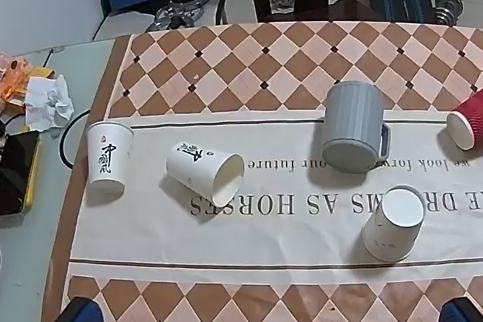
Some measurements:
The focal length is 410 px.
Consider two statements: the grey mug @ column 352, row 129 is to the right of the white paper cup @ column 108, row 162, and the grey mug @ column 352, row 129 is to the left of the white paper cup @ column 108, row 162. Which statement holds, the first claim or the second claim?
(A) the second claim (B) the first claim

B

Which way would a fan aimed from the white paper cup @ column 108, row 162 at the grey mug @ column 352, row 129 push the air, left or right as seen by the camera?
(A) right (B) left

A

